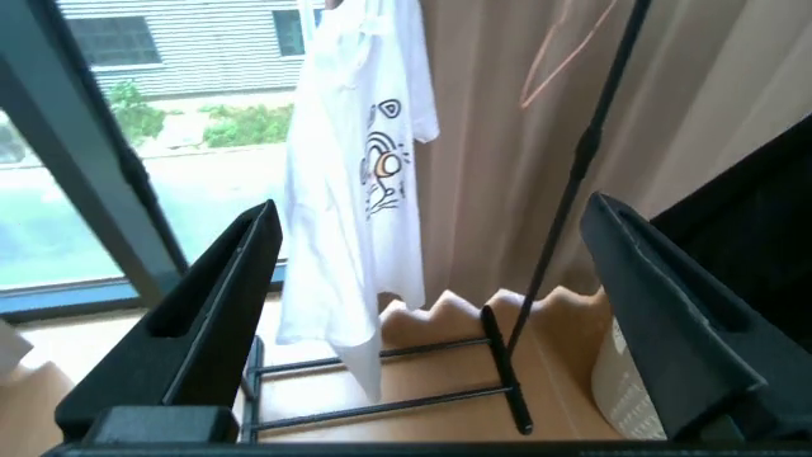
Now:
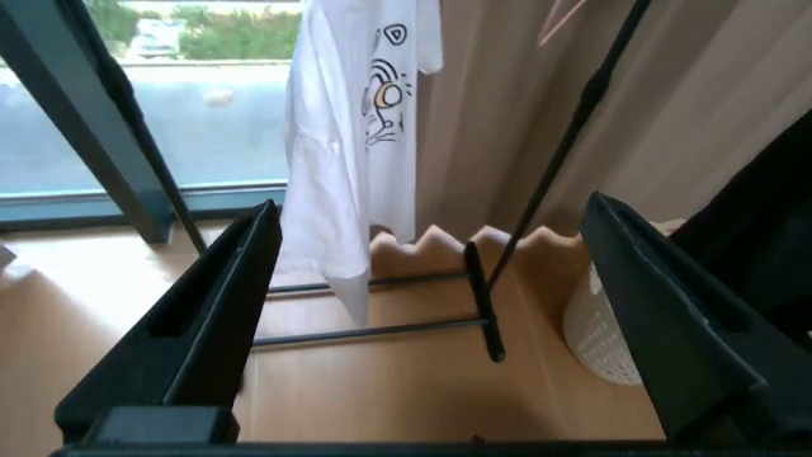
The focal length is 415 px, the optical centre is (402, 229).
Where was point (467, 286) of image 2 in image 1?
[487, 352]
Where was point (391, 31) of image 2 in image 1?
[385, 106]
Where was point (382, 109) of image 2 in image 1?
[383, 178]
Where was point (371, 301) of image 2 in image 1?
[384, 373]
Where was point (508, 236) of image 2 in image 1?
[523, 298]
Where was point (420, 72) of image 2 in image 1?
[417, 141]
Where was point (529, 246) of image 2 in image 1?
[548, 308]
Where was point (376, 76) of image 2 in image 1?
[374, 148]
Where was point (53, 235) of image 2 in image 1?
[72, 322]
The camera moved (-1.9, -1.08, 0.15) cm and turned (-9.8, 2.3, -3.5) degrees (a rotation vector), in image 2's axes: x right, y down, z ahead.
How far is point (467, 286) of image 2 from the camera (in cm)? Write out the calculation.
In image 1: (487, 352)
Lens distortion: small
Corrected for the turn = (487, 352) rotated by (9.8, -2.3, 3.5) degrees = (462, 281)
Shift in x = 462 - 467 = -5 px, too small to triangulate
Depth by eye ≈ 139.9 cm
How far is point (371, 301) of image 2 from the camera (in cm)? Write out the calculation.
In image 1: (384, 373)
Lens distortion: small
Corrected for the turn = (384, 373) rotated by (9.8, -2.3, 3.5) degrees = (362, 296)
Shift in x = 362 - 371 = -9 px, too small to triangulate
Depth by eye ≈ 133.6 cm
